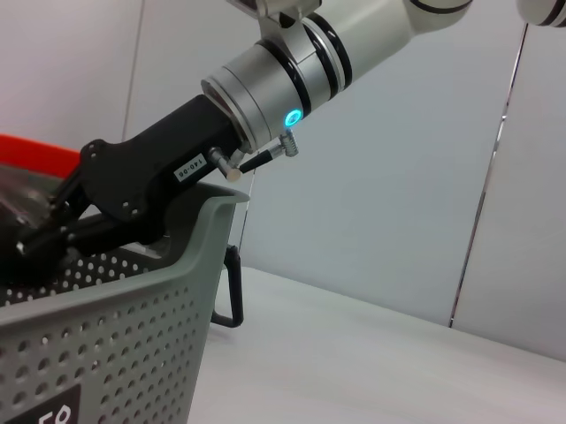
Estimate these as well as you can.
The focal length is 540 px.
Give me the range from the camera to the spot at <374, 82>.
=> 88.0 cm
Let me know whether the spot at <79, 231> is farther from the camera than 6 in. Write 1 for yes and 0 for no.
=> 1
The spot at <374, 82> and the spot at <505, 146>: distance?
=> 22.5 cm
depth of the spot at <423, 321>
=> 84.1 cm
